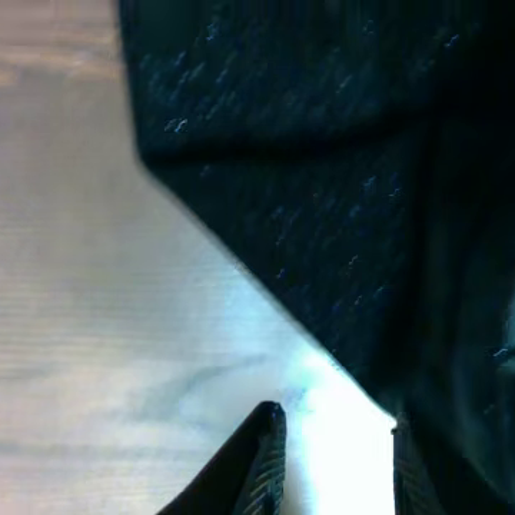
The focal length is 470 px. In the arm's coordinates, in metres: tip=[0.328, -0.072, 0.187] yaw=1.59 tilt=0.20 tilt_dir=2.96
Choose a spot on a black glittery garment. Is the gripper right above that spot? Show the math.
Black glittery garment: at (339, 172)
Spot straight below the gripper: (314, 233)
Error right in the image ≈ 0.014 m
Error up in the image ≈ 0.036 m
Image right, in the arm's axes = (cos(yaw), sin(yaw)) = (cos(1.59), sin(1.59)) = (-0.019, 1.000)
Image up, in the arm's axes = (-sin(yaw), cos(yaw)) = (-1.000, -0.019)
Move = error right × image right + error up × image up = 0.014 × (-0.019, 1.000) + 0.036 × (-1.000, -0.019) = (-0.036, 0.013) m
New position = tip + move = (0.328, -0.072) + (-0.036, 0.013) = (0.292, -0.059) m
Distance to move = √((-0.036)² + 0.013²) = 0.038 m
Lined up (within 0.02 m)? 0.038 ≥ 0.02, so no
